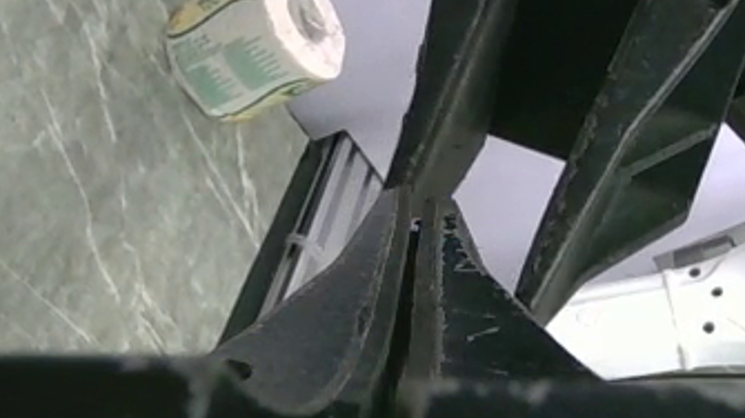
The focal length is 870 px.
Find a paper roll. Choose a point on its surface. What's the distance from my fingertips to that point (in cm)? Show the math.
Where the fingertips would meet: at (422, 213), depth ≈ 14.9 cm
Paper roll: at (261, 38), depth ≈ 60.3 cm
Ahead = object depth − fingertip depth = 60.3 − 14.9 = 45.4 cm
Right of the fingertips ≈ -13.0 cm
Down from the fingertips ≈ -6.7 cm
Straight-line distance = √(ahead² + right² + down²) = √(45.4² + (-13.0)² + (-6.7)²) = 47.7 cm
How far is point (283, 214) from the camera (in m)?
0.698
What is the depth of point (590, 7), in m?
0.207
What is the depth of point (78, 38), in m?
0.559
